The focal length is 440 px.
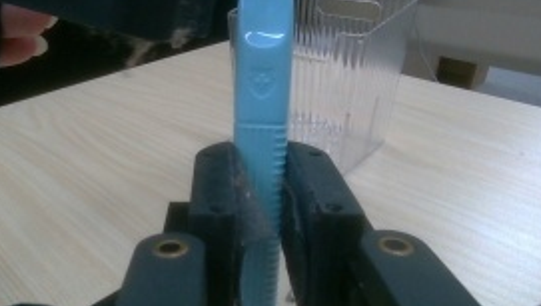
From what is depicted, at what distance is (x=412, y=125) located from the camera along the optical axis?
1.318ft

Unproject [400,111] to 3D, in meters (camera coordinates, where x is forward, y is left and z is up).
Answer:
(0.427, -0.121, 0.040)

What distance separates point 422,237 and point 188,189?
0.154 m

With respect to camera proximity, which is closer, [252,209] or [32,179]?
[252,209]

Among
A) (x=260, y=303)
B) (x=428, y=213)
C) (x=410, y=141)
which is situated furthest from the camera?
(x=410, y=141)

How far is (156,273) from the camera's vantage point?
0.059 m

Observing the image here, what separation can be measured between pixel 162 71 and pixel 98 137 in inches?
6.72

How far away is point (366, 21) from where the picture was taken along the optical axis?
0.348 meters

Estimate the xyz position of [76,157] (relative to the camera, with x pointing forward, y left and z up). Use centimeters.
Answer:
(33.8, 15.8, -0.3)

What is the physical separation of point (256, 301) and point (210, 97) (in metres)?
0.369

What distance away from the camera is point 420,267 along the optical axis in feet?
0.216

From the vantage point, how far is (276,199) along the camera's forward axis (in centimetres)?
8.9

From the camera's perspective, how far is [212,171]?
0.080 meters

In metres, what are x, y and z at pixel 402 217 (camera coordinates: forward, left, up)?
(0.286, -0.082, -0.040)

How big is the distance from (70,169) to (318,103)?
0.194 metres

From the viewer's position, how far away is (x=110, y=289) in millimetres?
223

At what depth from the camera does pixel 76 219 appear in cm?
27.1

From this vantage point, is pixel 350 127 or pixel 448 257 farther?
pixel 350 127

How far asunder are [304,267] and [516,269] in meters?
0.218

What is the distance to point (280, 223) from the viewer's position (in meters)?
0.090

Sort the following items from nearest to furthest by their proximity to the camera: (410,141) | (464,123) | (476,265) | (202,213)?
(202,213)
(476,265)
(410,141)
(464,123)

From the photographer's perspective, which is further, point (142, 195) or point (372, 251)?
point (142, 195)

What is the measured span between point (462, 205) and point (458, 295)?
259 millimetres
